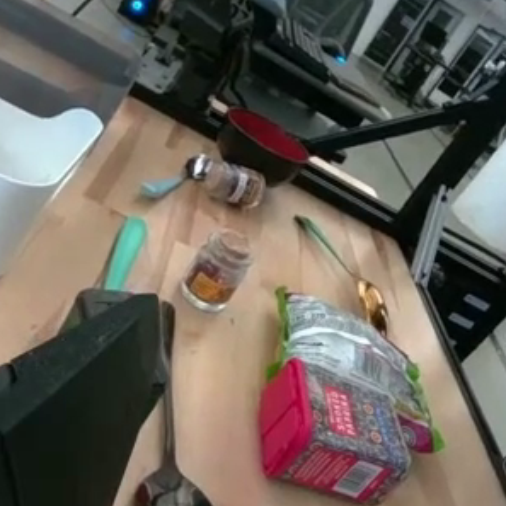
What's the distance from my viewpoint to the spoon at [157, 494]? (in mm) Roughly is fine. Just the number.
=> 273
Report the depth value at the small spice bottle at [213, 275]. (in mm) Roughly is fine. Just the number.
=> 421
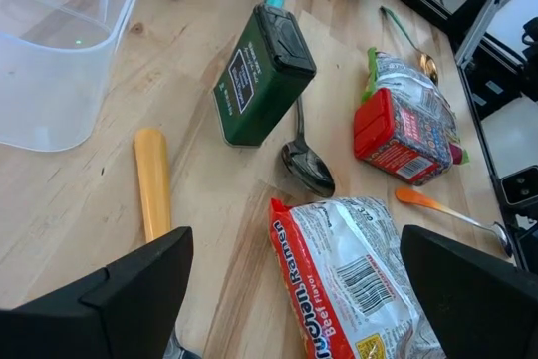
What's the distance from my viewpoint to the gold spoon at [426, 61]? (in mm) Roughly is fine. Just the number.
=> 488
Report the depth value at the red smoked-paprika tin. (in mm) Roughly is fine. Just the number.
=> 286
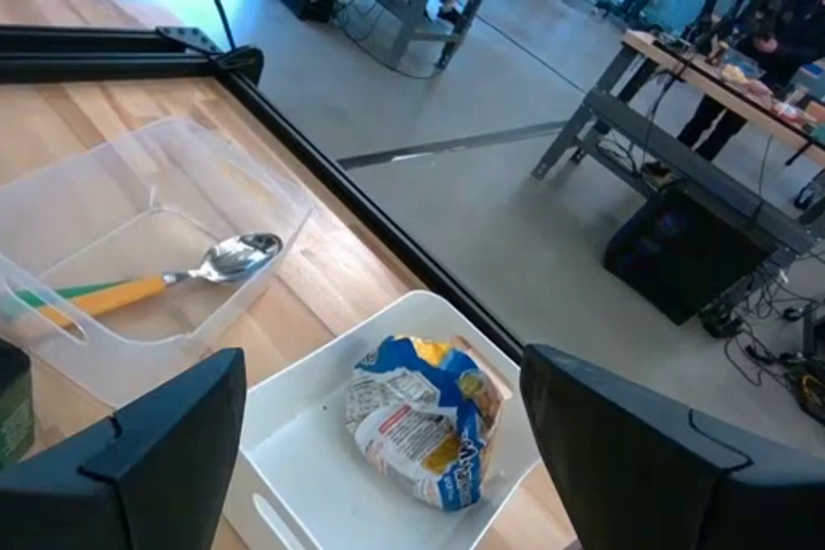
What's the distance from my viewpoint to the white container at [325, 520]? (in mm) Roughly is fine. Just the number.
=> 322
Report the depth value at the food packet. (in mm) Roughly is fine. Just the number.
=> 306
